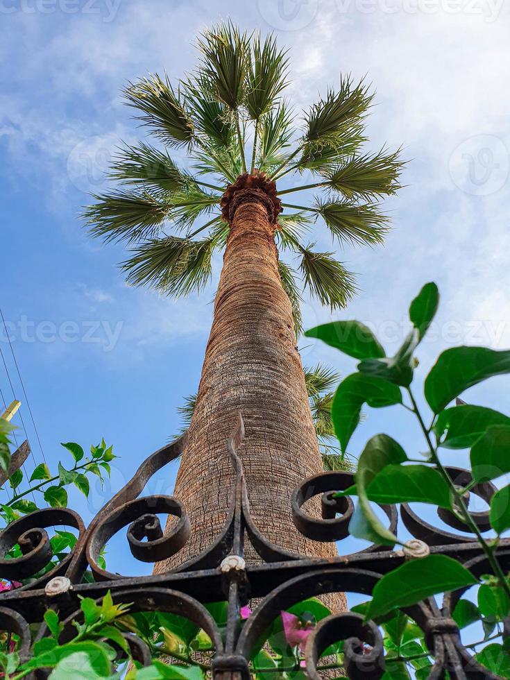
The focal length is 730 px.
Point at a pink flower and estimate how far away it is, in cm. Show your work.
Pixel: (295, 630)
Opposite edges: (284, 611), (304, 651)
Size in pixels = √((304 − 284)² + (651 − 611)²) = 45 px
Physical size ≈ 4.6 cm
Distance from the camera = focal length × physical size / size in pixels = 730 × 4.6 / 45 = 74.6 cm
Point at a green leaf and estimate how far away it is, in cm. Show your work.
Pixel: (418, 583)
Opposite edges: (370, 604), (464, 567)
Size in pixels = √((464 − 370)² + (604 − 567)²) = 101 px
Physical size ≈ 8.5 cm
Distance from the camera = focal length × physical size / size in pixels = 730 × 8.5 / 101 = 61.4 cm
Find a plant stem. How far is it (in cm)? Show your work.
Pixel: (45, 482)
Opposite edges: (5, 503), (94, 461)
Size in pixels = √((94 − 5)² + (503 − 461)²) = 98 px
Physical size ≈ 15.6 cm
Distance from the camera = focal length × physical size / size in pixels = 730 × 15.6 / 98 = 116.2 cm
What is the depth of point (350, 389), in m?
0.69
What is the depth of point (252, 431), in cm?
123.7
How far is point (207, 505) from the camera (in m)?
1.09
